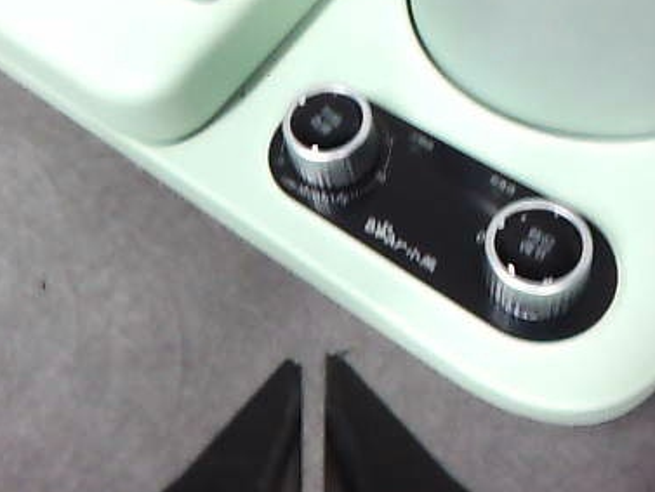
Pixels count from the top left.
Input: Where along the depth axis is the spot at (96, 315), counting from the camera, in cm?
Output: Its depth is about 34 centimetres.
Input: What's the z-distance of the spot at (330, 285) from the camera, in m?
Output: I'd say 0.28 metres.
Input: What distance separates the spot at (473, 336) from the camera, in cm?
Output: 26 centimetres or so.
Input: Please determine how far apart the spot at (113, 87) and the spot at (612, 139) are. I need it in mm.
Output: It comes to 182 millimetres.
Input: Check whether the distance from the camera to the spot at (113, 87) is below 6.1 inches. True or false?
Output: False
